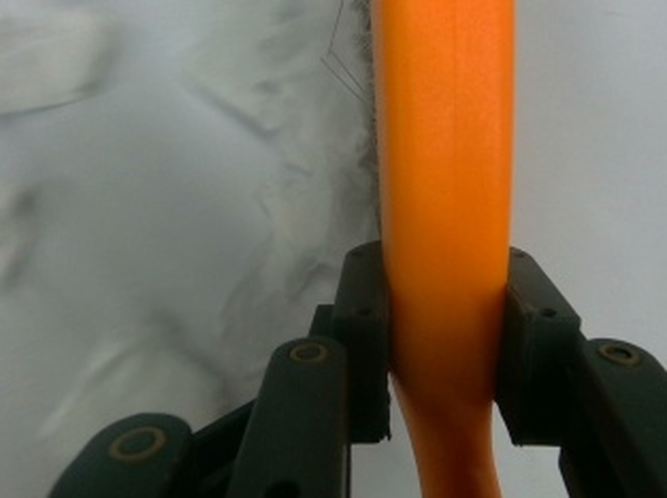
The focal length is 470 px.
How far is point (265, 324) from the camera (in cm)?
14.5
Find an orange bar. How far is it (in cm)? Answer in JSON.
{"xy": [442, 39], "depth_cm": 7.2}
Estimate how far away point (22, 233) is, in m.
0.130
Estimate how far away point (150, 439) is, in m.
0.057
